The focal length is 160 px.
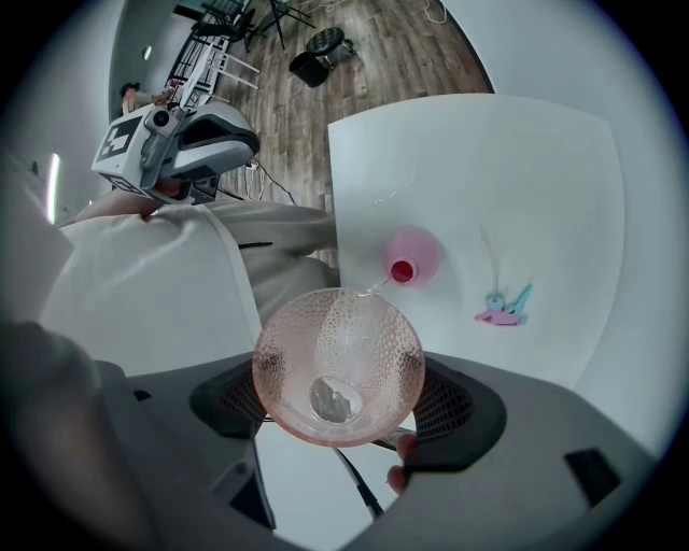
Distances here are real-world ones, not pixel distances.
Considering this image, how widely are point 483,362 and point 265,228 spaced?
0.500 meters

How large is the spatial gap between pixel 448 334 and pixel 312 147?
1.531 metres

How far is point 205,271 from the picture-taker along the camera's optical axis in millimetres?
172

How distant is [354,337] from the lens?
0.078 metres

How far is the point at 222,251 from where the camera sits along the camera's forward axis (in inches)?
7.63

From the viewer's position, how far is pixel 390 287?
0.307m

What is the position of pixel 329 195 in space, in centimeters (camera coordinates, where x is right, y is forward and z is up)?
(-9.4, 118.4, 62.1)

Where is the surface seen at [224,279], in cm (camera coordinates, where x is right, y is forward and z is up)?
(-15.4, 18.8, -0.5)

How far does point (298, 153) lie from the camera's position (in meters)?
1.221

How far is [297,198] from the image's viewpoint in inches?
52.87

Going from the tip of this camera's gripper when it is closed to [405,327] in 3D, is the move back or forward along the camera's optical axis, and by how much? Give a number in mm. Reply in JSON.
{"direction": "back", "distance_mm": 36}

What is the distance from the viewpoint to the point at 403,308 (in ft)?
0.992

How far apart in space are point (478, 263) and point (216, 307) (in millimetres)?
382

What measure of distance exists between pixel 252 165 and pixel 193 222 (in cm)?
195.3

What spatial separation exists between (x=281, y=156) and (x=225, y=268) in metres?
1.661

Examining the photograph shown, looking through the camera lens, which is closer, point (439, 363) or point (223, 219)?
point (439, 363)

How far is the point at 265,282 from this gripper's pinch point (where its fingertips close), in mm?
189

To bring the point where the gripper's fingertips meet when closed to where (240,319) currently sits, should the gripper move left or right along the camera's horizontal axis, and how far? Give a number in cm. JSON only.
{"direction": "left", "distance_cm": 12.5}

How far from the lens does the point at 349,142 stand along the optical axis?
0.892 feet

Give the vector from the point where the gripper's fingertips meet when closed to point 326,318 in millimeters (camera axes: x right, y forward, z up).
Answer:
(-1, -29, 32)

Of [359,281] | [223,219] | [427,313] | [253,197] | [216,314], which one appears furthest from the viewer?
[253,197]

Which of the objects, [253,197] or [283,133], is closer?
[283,133]

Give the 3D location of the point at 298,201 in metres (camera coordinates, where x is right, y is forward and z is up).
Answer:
(-0.383, 1.345, 0.653)

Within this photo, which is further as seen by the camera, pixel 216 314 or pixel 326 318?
pixel 216 314

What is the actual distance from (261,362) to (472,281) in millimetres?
301

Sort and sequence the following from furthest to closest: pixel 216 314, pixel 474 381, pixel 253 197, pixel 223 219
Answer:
pixel 253 197 → pixel 223 219 → pixel 216 314 → pixel 474 381

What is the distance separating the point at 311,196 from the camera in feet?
4.154
